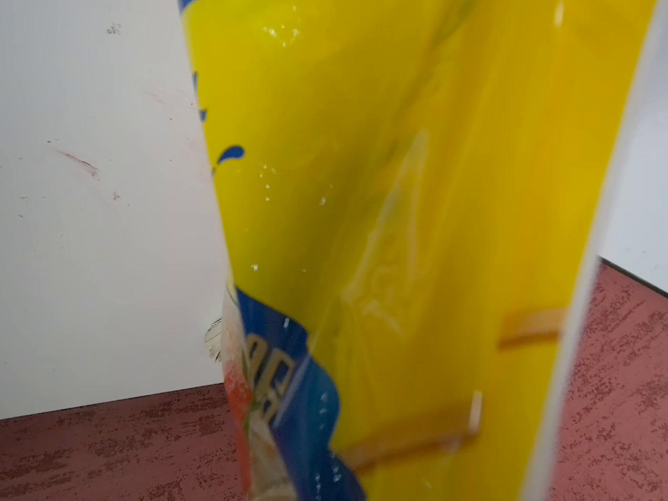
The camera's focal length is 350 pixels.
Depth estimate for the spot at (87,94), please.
About 25.9 centimetres.
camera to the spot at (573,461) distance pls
About 47.6 centimetres.
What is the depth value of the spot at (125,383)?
About 49.1 centimetres.
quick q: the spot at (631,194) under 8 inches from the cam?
No.
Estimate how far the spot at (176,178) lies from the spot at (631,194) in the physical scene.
About 43.0 centimetres.
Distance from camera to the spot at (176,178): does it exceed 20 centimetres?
Yes.
